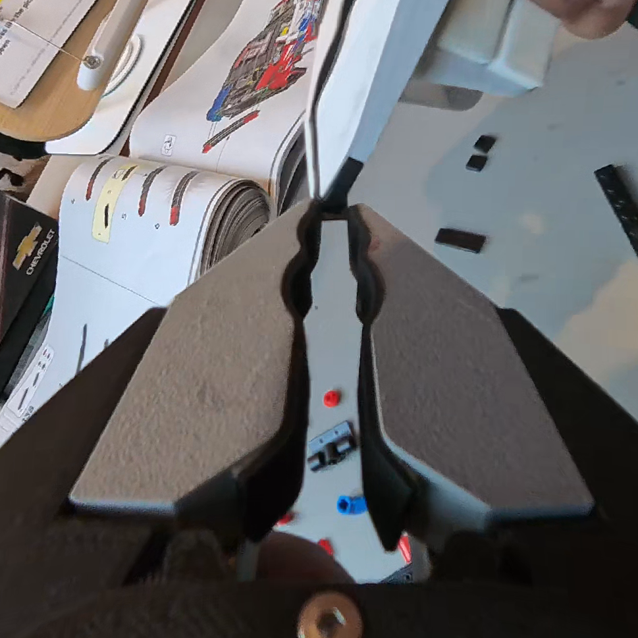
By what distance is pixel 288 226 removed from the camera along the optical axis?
0.12 metres

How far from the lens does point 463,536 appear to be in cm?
6.3

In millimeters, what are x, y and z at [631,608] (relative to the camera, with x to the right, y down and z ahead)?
(32, 29, 58)

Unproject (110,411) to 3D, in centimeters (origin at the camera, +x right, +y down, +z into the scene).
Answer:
(-3.0, 1.2, 7.9)

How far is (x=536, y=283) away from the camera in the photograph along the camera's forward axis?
22.5 centimetres

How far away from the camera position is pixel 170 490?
6.9 centimetres

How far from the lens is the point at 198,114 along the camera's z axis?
15.33 inches

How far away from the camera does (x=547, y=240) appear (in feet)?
0.75

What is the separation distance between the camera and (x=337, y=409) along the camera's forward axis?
26.5 centimetres

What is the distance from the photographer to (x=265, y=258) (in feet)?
0.35

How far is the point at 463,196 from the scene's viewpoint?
0.26 metres
